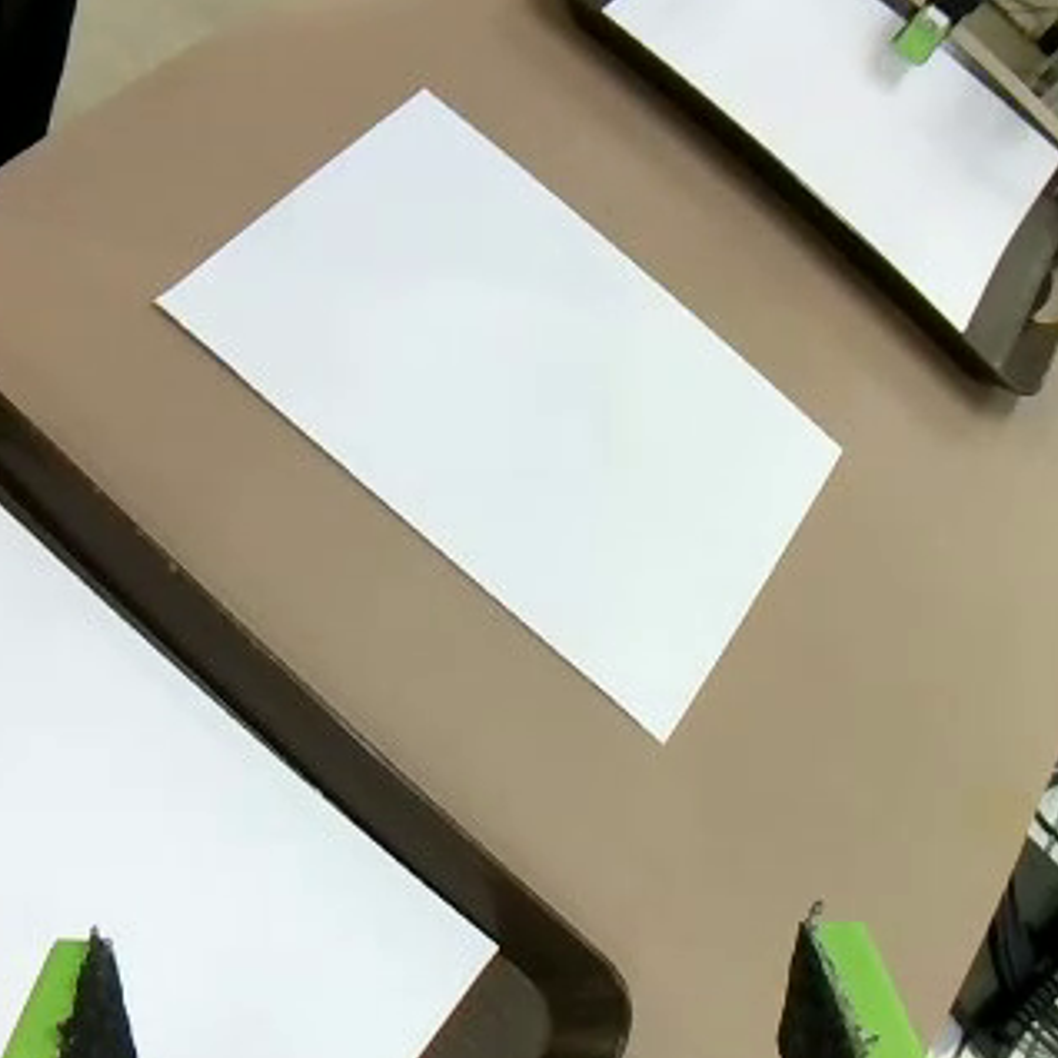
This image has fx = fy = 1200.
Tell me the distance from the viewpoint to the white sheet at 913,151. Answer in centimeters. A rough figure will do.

I'd say 73 cm.

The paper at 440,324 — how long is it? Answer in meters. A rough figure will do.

Somewhere around 0.29 m.

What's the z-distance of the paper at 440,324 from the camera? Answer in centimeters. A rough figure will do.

It's roughly 55 cm from the lens.

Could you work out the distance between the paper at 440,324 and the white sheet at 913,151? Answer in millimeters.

That's roughly 410 mm.

